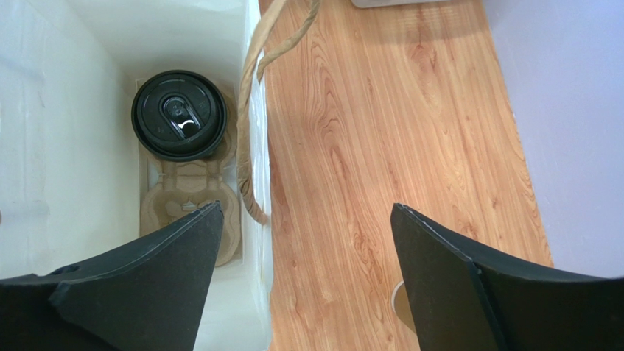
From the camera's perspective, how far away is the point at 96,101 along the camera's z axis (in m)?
0.24

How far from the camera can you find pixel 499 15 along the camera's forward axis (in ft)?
1.76

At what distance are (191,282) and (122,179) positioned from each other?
22.8 cm

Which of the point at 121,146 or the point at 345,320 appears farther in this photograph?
the point at 345,320

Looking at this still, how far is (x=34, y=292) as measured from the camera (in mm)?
49

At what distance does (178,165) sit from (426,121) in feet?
1.23

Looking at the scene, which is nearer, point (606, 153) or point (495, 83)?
point (606, 153)

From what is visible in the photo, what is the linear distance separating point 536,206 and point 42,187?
668mm

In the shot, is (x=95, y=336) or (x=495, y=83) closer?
(x=95, y=336)

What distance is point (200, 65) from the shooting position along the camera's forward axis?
0.968 ft

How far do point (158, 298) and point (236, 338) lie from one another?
9.3 cm

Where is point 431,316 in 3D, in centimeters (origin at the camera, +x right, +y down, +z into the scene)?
(3.9, 4.6, 10.5)

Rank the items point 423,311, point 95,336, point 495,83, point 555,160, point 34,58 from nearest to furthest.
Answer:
point 95,336, point 423,311, point 34,58, point 555,160, point 495,83

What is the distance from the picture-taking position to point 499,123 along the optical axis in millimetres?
548

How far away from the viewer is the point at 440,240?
0.319ft

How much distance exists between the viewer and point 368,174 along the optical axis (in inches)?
18.62

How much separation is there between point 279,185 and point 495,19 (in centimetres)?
47.2

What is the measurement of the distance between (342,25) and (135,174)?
0.36m

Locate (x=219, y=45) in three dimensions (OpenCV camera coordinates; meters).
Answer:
(-0.077, -0.108, 0.261)

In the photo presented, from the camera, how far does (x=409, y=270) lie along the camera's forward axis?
0.13 meters

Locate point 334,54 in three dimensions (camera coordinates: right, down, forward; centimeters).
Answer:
(3.4, -18.2, 47.2)

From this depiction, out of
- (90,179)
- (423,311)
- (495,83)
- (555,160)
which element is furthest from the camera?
(495,83)

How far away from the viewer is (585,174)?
473mm
